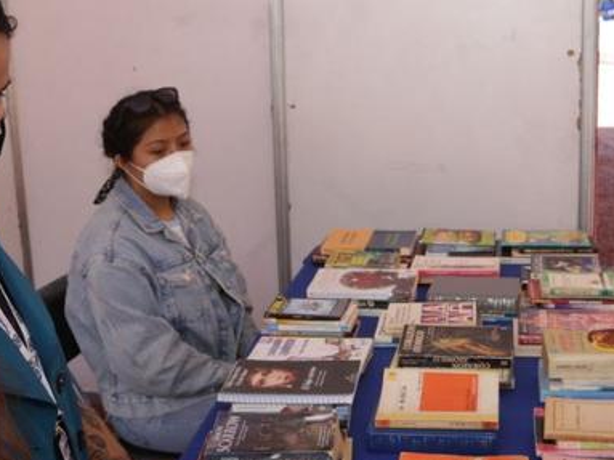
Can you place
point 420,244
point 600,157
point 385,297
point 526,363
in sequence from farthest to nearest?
point 600,157, point 420,244, point 385,297, point 526,363

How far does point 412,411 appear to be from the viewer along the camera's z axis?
155 centimetres

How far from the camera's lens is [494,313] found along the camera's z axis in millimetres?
2061

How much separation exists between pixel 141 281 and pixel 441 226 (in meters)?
1.39

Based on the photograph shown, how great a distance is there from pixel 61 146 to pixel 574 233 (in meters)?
1.95

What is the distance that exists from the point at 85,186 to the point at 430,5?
1.48 metres

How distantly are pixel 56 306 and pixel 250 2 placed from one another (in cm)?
145

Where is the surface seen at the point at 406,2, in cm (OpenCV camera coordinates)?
(36, -82, 322)

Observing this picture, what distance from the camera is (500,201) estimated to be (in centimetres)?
329

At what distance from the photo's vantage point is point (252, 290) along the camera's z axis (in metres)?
3.57

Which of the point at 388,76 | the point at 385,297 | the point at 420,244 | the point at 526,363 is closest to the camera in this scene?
the point at 526,363

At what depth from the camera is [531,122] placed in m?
3.21

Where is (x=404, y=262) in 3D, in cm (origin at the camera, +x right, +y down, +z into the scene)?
(27, 9, 252)

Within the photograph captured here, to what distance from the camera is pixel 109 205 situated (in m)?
2.38

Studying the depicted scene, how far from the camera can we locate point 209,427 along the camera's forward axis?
1.66 metres

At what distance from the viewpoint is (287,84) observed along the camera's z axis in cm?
337

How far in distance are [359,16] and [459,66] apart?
402 mm

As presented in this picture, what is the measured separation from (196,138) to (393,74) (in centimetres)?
78

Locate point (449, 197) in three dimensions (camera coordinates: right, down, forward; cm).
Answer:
(53, -12, 333)

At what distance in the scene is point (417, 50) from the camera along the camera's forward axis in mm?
3251

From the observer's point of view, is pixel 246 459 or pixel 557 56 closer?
pixel 246 459

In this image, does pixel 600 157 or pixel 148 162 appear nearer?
pixel 148 162

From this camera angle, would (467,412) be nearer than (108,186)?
Yes
